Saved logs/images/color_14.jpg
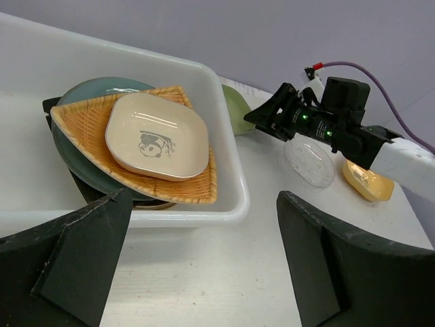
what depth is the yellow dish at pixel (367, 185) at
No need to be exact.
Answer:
71 cm
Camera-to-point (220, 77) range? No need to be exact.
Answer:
73 cm
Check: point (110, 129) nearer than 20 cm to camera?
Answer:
no
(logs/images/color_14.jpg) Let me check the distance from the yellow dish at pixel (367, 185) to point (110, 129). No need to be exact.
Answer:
67 cm
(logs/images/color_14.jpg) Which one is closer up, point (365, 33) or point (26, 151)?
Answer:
point (26, 151)
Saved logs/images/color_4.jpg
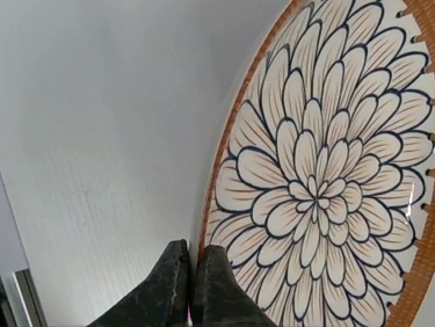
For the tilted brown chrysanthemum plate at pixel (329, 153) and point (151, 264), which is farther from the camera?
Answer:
point (151, 264)
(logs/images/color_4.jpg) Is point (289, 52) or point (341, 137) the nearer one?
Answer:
point (289, 52)
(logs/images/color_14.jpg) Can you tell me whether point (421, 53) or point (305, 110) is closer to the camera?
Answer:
point (305, 110)
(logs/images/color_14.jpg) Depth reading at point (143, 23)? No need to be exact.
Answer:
60 cm
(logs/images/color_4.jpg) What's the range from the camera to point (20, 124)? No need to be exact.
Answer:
28 cm
